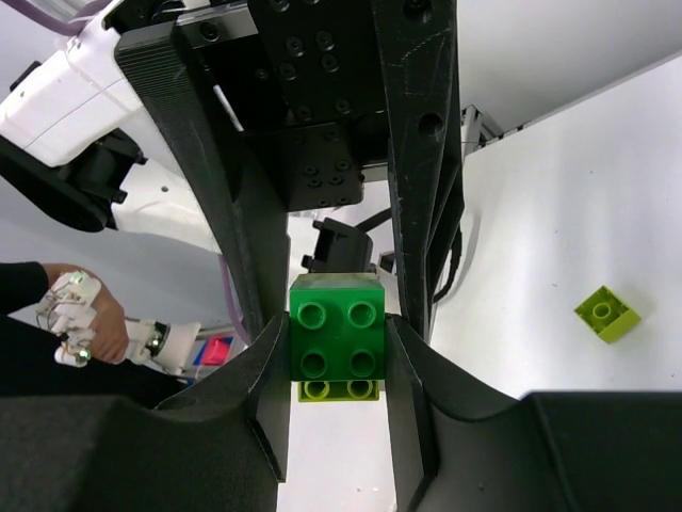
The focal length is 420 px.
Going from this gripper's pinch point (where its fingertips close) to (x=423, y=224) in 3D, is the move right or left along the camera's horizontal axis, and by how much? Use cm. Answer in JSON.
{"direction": "right", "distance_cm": 2.7}

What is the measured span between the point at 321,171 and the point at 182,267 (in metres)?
1.680

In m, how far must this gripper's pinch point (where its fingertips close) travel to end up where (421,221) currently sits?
0.045

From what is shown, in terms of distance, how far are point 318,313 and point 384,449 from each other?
0.376 m

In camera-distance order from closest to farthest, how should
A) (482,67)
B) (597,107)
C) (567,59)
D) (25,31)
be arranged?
(597,107), (567,59), (482,67), (25,31)

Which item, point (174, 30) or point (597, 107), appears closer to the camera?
point (174, 30)

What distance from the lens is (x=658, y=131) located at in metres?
0.387

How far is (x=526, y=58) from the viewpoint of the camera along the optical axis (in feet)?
1.841

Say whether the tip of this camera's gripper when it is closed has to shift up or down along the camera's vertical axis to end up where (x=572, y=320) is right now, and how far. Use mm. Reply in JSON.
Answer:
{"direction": "down", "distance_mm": 31}

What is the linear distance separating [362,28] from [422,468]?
123 mm

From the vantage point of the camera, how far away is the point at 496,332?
16.66 inches

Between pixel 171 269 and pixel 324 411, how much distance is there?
1.369 meters

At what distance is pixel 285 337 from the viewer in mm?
118

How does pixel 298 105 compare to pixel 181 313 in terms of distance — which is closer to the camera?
pixel 298 105

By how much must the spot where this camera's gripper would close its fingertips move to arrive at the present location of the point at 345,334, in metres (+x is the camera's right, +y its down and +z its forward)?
(0.002, 0.002, -0.013)

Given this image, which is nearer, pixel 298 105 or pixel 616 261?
pixel 298 105

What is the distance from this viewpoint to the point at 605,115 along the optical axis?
0.442 meters

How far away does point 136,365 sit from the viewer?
41.20 inches

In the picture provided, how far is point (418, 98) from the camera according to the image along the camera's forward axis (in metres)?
0.124

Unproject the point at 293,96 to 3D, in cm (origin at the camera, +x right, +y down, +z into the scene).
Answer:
(-2.0, -6.0, 15.1)

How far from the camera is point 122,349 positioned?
100.2 centimetres

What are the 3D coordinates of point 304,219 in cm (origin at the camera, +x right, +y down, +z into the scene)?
(-4.8, -4.5, 44.9)

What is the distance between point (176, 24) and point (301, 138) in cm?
5.7

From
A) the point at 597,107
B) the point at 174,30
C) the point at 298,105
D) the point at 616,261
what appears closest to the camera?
the point at 174,30

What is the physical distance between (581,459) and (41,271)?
47.84 inches

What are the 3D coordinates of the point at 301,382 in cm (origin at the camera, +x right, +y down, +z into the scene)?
(-1.6, 4.1, 14.1)

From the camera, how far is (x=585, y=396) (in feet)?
0.112
